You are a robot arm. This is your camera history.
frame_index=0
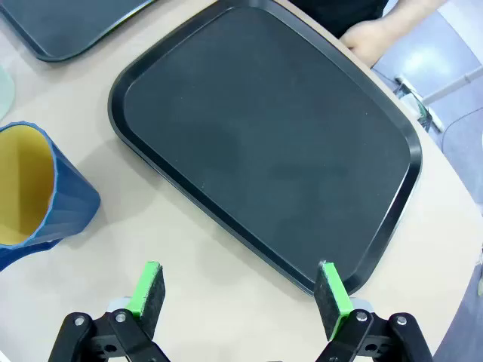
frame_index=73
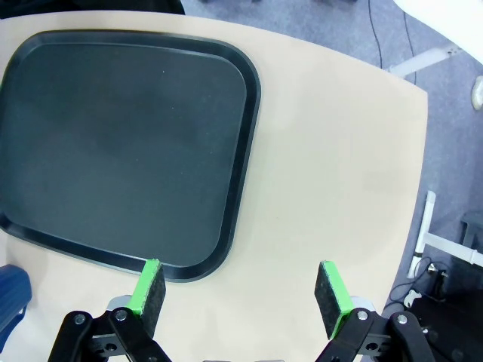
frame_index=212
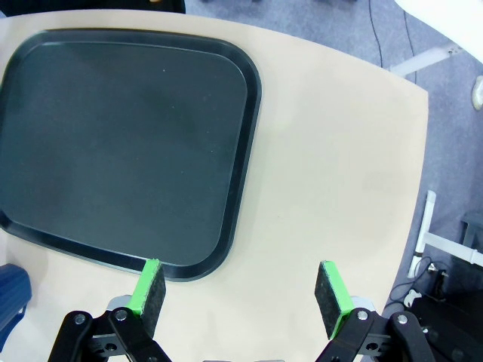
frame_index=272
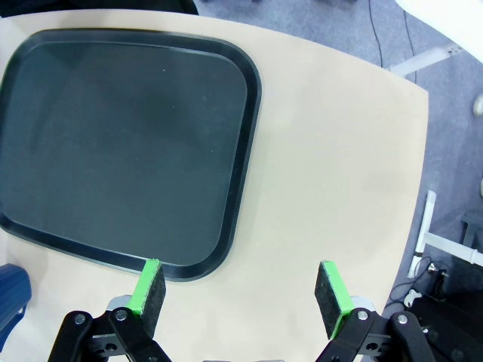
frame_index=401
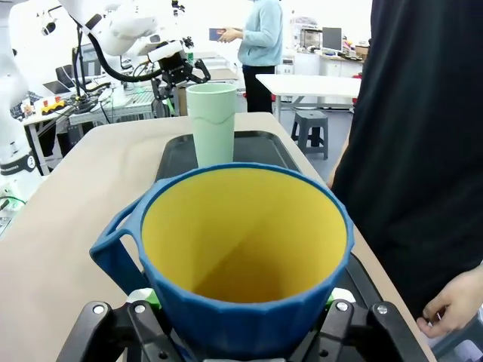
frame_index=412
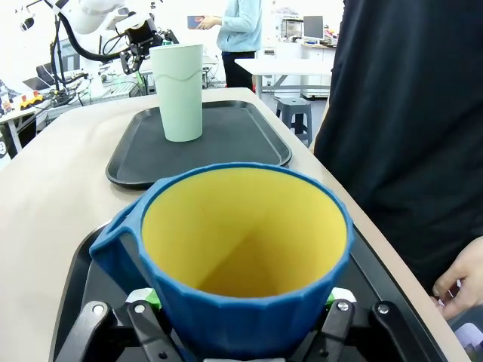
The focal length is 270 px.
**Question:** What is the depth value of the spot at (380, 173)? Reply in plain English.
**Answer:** Depth: 0.340 m.

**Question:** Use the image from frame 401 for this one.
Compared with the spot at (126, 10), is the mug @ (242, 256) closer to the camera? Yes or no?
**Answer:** Yes.

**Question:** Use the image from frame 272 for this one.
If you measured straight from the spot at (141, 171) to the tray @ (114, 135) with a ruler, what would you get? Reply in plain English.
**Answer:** Close to 0.051 m.

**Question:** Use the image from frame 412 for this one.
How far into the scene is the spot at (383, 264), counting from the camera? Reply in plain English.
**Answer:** Roughly 0.209 m.

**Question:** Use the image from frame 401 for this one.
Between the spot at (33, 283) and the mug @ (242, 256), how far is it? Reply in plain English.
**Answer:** Close to 0.332 m.

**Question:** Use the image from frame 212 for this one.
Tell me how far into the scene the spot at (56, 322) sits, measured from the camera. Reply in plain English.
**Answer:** Somewhere near 0.291 m.

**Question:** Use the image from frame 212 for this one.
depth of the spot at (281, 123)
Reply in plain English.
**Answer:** About 0.300 m from the camera.

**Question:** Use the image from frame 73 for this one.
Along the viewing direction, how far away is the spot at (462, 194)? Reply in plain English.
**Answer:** Maybe 1.344 m.

